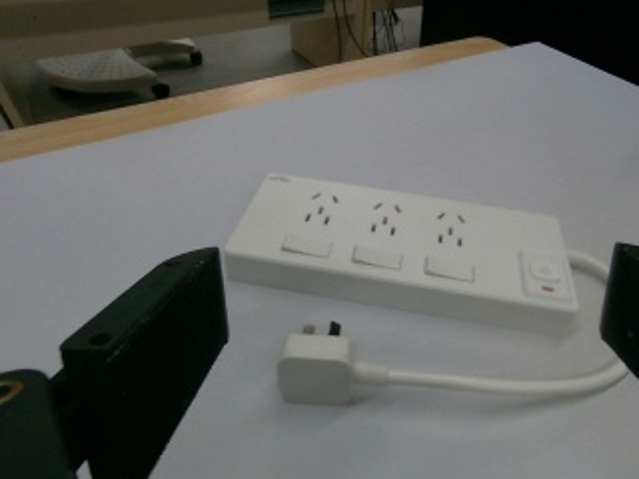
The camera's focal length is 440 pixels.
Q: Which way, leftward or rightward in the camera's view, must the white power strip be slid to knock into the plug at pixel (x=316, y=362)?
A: Leftward
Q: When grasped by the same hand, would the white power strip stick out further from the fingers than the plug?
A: Yes
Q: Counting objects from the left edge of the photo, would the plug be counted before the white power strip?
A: Yes
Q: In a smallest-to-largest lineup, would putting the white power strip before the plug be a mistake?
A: Yes
